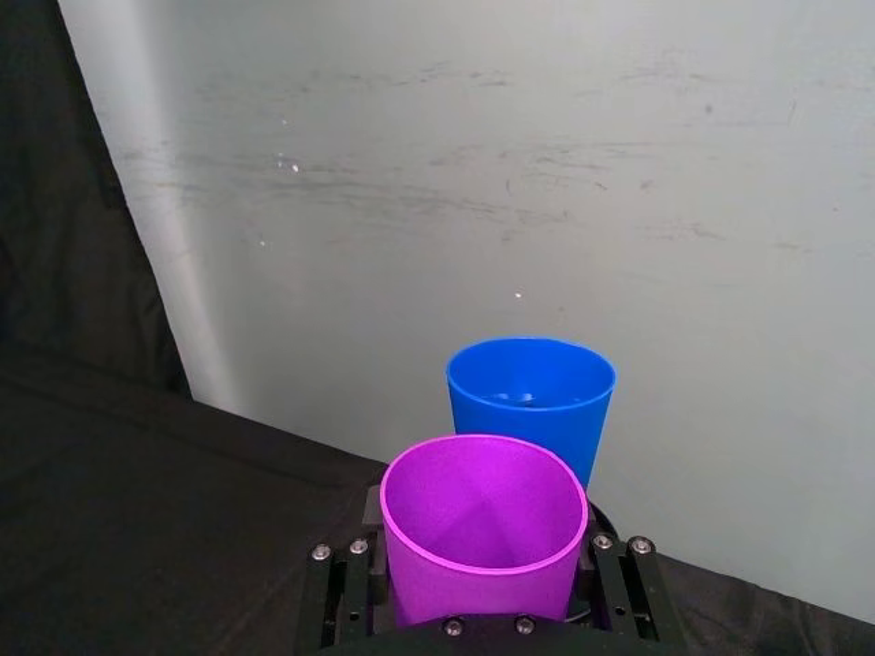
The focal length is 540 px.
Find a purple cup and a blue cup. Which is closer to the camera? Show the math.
Purple cup: pixel (484, 511), depth: about 15.9 cm
Blue cup: pixel (539, 390), depth: about 23.2 cm
Depths: 15.9 < 23.2
Closer: purple cup
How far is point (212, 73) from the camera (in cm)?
73.3
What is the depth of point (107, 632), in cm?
30.7
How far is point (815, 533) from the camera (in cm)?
60.2
